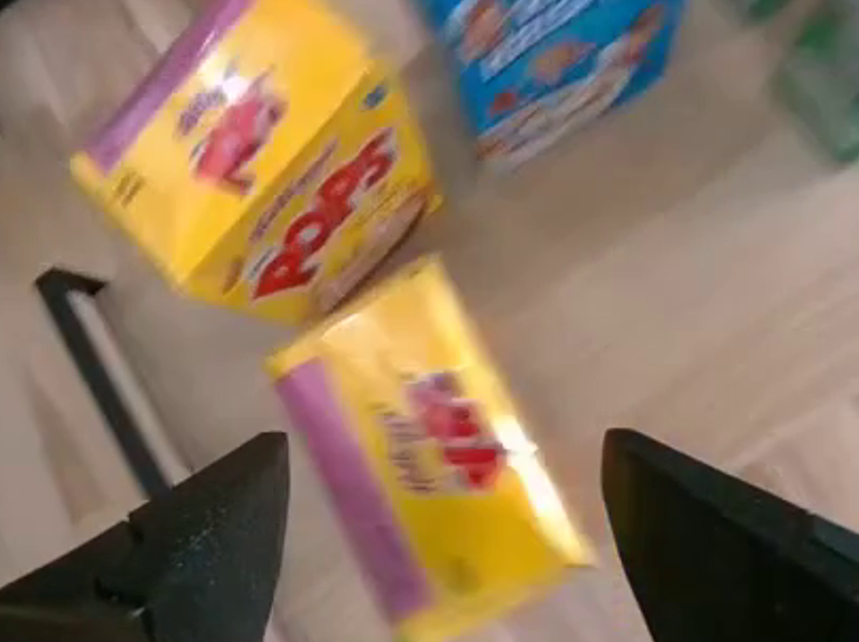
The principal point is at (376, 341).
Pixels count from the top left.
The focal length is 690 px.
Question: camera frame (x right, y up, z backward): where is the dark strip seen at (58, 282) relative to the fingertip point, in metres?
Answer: -0.137, 0.041, -0.155

